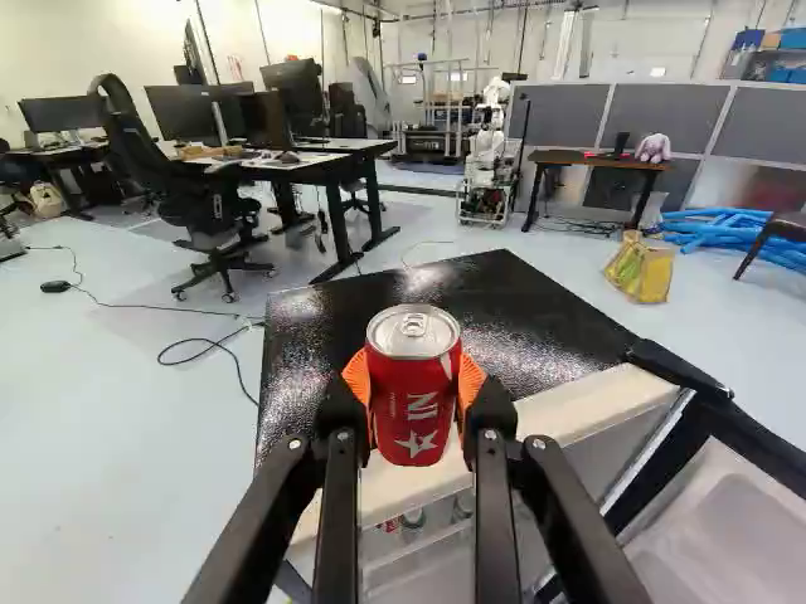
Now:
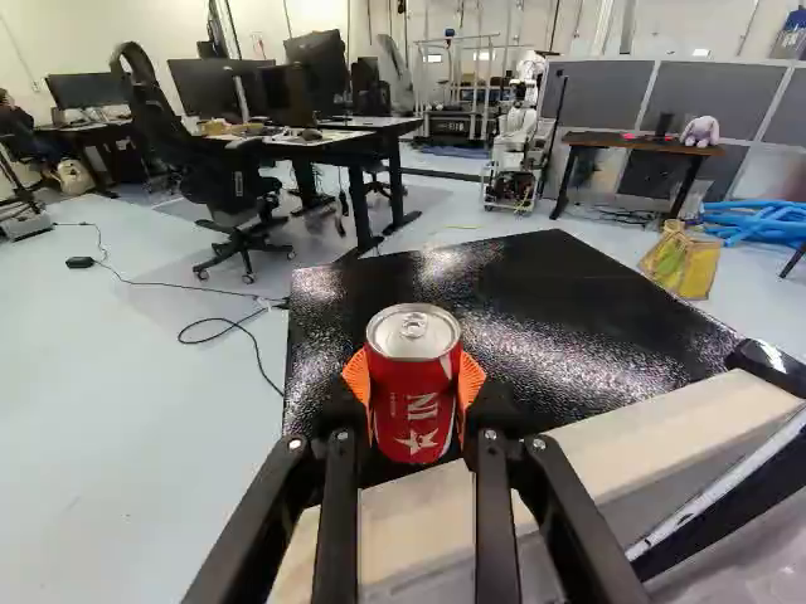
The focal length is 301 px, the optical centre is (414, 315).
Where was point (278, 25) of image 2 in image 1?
[256, 48]
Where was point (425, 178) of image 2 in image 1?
[403, 194]
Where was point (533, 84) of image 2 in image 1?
[498, 109]
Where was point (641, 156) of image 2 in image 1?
[602, 172]
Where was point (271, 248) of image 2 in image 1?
[251, 267]
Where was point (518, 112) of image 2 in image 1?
[486, 134]
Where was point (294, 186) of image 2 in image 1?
[273, 205]
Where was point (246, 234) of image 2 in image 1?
[225, 254]
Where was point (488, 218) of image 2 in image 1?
[463, 232]
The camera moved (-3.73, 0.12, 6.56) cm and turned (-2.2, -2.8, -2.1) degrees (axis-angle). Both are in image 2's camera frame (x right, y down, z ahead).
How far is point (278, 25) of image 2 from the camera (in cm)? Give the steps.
Match in image 1: (256, 48)
Lens distortion: too large to triangulate
Depth ≈ 489.5 cm
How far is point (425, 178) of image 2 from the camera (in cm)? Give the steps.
Match in image 1: (403, 194)
Lens distortion: small
With the camera's turn undone = (403, 194) rotated by (2.2, 2.8, 2.1) degrees = (422, 180)
Shift in x = 422 - 425 = -3 px, too small to triangulate
Depth ≈ 396.7 cm
